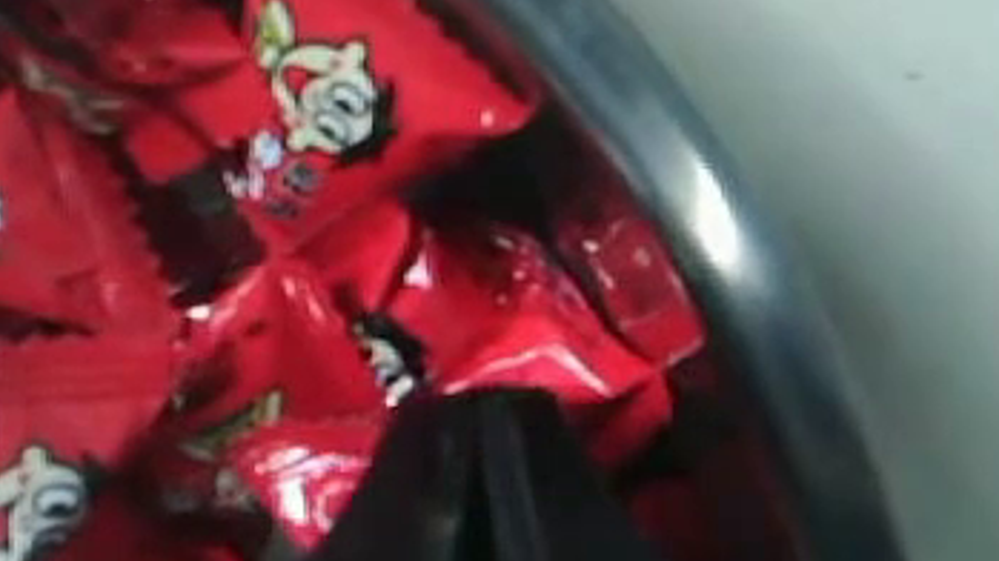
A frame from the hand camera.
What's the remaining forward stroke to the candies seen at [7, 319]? Close to 21 mm.
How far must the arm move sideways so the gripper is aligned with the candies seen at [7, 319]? 46 mm to the left or so.
